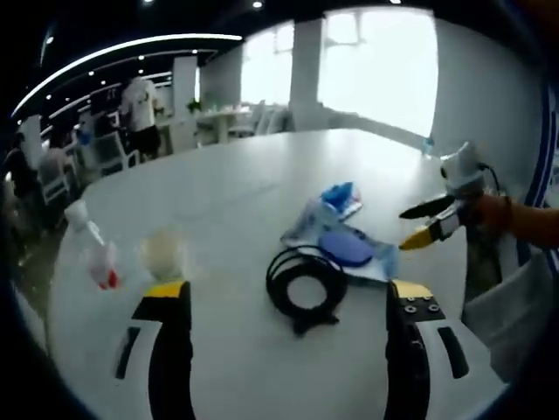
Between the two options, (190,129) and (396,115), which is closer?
(396,115)

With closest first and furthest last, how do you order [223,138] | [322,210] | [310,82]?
1. [322,210]
2. [310,82]
3. [223,138]

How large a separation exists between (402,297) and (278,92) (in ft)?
12.207

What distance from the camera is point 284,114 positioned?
7.541 ft

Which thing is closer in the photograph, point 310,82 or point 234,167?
point 234,167

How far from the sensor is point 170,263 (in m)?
0.196

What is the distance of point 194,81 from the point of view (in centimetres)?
402.2

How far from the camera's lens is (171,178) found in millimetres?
547

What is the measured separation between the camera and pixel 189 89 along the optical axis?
13.271ft

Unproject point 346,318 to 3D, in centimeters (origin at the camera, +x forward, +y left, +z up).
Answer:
(21.2, -8.2, -15.4)

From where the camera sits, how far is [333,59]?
6.543 feet

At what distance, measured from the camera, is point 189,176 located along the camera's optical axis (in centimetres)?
56.6

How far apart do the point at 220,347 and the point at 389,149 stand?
1451 millimetres

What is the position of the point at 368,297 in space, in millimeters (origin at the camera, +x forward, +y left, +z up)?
(238, -124, -140)

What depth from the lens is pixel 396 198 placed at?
20.43 inches

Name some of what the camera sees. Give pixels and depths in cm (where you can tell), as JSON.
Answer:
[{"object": "blue tissue pack", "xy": [339, 194], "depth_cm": 43.9}, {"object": "white table", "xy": [236, 184], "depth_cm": 53.0}, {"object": "plastic bottle", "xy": [94, 251]}, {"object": "coiled black cable", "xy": [304, 283]}, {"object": "paper cup", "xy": [162, 254]}]

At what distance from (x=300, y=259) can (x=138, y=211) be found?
0.434 metres

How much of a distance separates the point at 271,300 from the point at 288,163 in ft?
1.816
